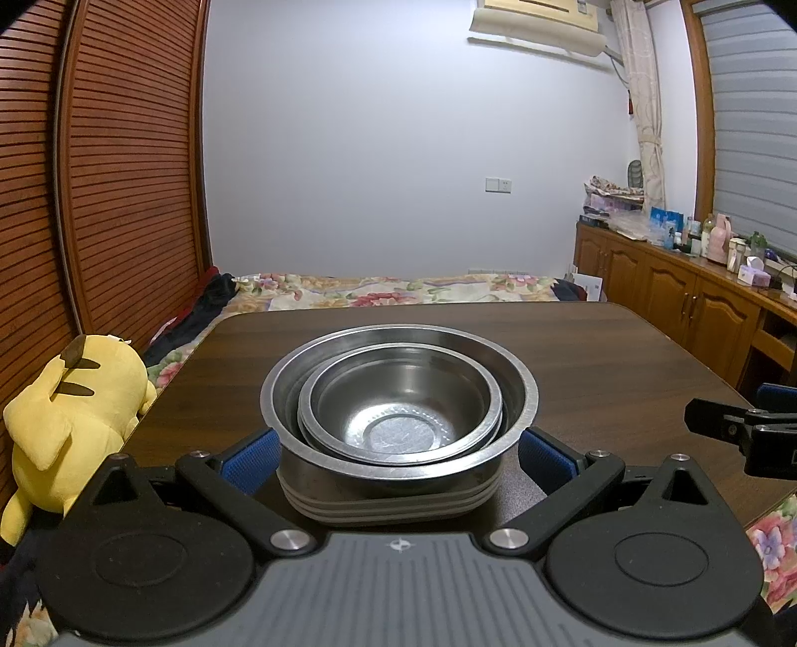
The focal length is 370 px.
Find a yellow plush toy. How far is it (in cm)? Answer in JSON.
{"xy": [92, 380], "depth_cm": 52.1}
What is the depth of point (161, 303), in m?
1.01
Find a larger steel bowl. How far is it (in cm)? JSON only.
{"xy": [280, 389], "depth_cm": 23.9}
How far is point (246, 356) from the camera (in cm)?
42.9
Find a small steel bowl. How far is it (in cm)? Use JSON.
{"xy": [399, 403], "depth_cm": 29.0}
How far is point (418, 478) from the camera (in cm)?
16.6
